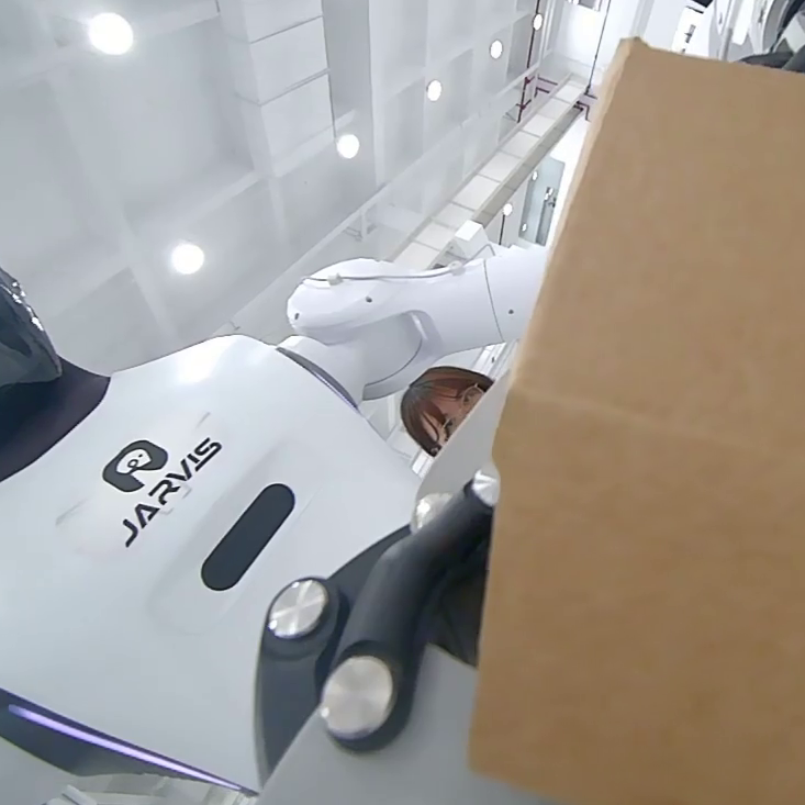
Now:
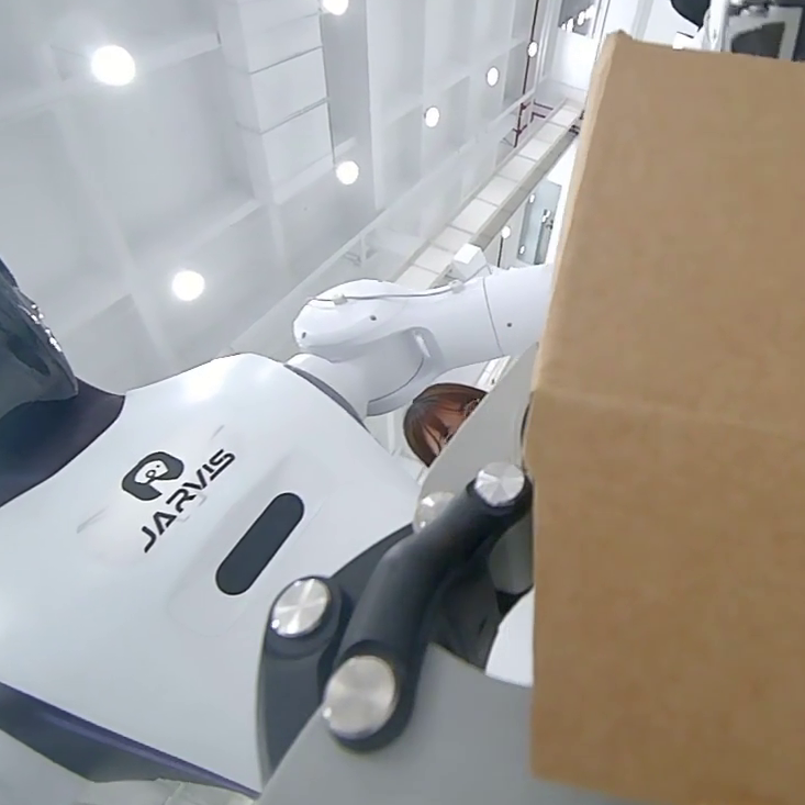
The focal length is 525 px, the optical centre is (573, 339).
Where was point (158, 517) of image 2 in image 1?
[140, 510]
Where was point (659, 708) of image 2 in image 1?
moved
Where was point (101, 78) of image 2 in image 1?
[99, 46]
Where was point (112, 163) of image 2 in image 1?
[110, 133]
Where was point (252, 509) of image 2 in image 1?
[239, 500]
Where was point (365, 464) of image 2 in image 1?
[359, 453]
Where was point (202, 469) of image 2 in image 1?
[187, 459]
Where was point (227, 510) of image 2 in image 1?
[214, 501]
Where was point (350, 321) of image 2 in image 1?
[345, 302]
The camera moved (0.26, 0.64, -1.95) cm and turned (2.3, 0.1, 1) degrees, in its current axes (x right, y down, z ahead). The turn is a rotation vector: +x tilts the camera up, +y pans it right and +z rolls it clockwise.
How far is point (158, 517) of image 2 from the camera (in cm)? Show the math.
Same point in image 1: (140, 510)
Lens distortion: too large to triangulate
Depth ≈ 30.6 cm
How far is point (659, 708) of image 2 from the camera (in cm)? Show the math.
Same point in image 1: it moved, so can't triangulate
Depth ≈ 5.0 cm
